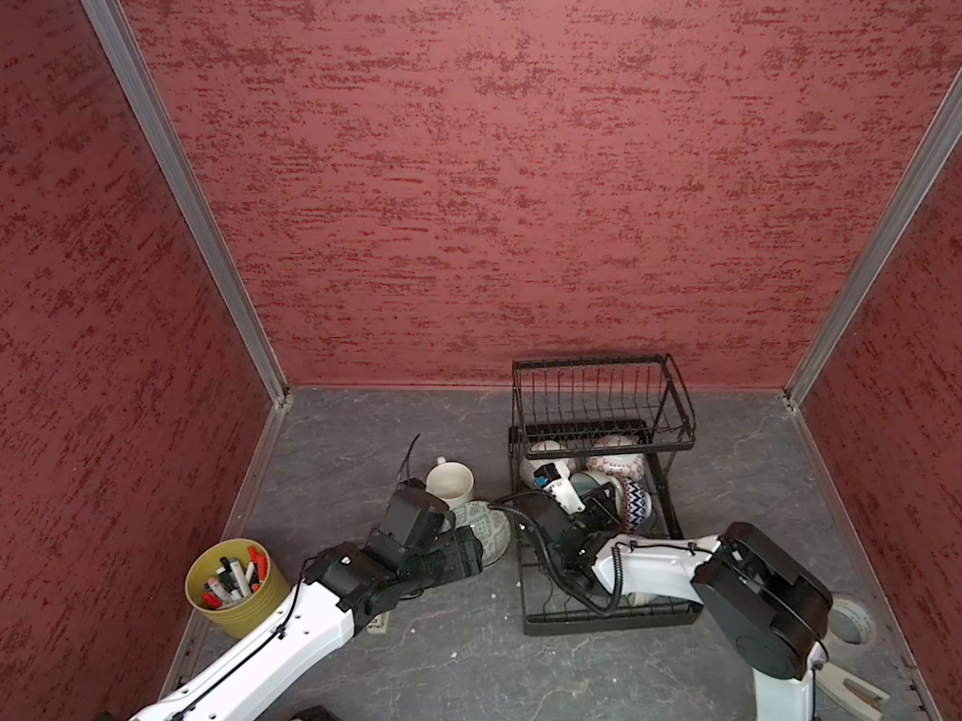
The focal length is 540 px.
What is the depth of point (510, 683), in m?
0.835
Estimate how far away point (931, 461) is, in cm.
87.6
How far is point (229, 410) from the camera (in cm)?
108.3
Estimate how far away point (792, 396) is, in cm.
126.8
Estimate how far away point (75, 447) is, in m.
0.692
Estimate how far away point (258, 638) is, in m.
0.481
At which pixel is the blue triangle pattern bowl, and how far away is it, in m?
(625, 467), 1.026 m
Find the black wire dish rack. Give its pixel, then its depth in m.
(589, 405), 0.940 m
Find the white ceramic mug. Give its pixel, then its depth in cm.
(452, 481), 99.9 cm
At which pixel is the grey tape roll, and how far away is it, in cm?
(844, 618), 90.3 cm
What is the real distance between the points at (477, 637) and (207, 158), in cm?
89.5
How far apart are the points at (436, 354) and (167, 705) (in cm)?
86.8
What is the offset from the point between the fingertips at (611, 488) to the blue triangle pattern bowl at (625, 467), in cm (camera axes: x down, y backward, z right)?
-3.1, -10.0, 4.5
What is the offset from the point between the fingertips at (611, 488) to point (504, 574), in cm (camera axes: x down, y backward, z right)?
15.5, -2.8, -18.3
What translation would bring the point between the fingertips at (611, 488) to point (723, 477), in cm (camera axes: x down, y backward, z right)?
-0.7, -16.8, 25.7
